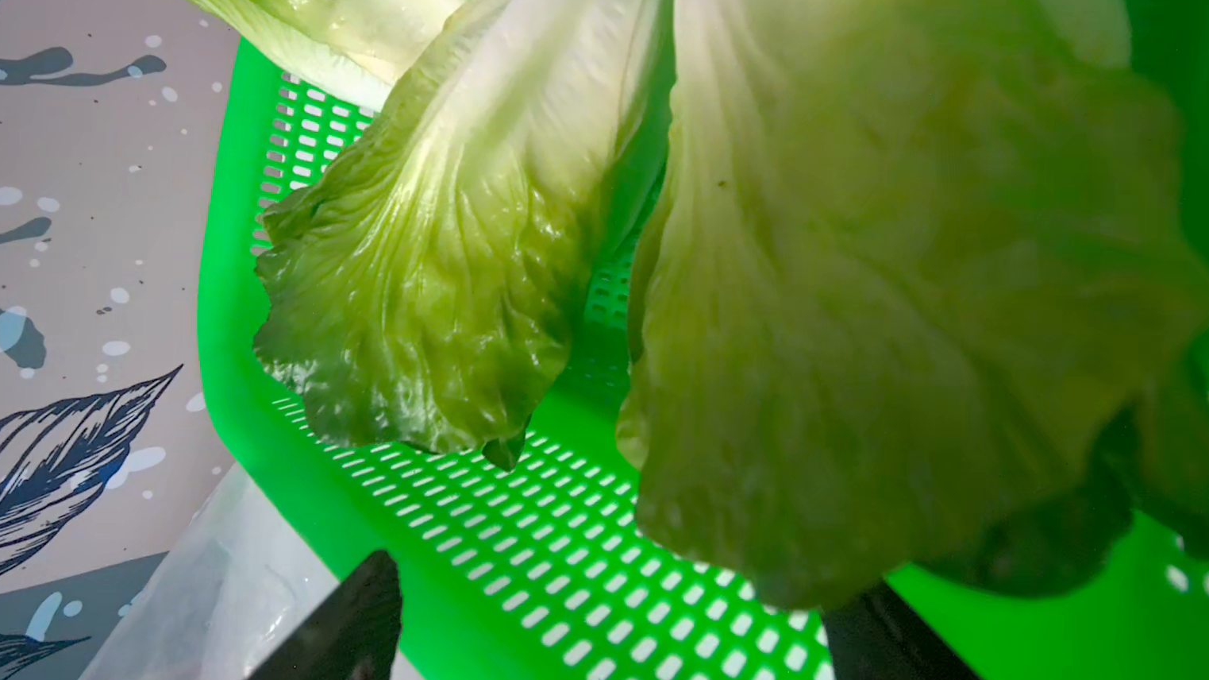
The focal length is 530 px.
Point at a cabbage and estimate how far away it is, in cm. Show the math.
Location: (427, 266)
Opposite edges: (367, 132), (610, 248)
Apparent span = sqrt((610 - 367)^2 + (248 - 132)^2) = 269 px
Actual span ≈ 8.8 cm
Depth = focal length * actual span / apparent span = 530 * 8.8 / 269 = 17.3 cm
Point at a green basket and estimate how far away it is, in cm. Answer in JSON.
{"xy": [586, 643], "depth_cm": 13.3}
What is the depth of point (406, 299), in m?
0.16
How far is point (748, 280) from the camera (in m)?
0.09
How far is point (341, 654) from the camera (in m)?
0.08
